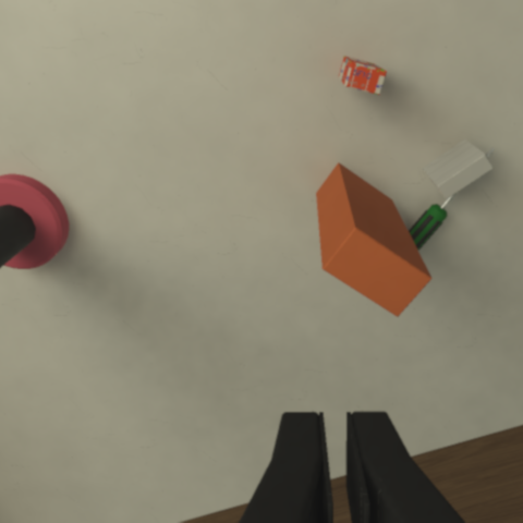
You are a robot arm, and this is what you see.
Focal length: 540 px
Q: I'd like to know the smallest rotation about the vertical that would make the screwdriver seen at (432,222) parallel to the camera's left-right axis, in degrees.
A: 56°
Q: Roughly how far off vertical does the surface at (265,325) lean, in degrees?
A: 90°
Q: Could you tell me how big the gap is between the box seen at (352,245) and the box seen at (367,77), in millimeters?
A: 71 millimeters
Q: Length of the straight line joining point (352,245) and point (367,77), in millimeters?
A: 130 millimeters
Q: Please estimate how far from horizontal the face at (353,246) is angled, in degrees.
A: 0°
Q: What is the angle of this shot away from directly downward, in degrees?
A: 24°
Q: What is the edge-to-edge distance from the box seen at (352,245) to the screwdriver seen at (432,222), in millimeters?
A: 29 millimeters
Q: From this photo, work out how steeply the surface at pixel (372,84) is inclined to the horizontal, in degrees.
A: 0°
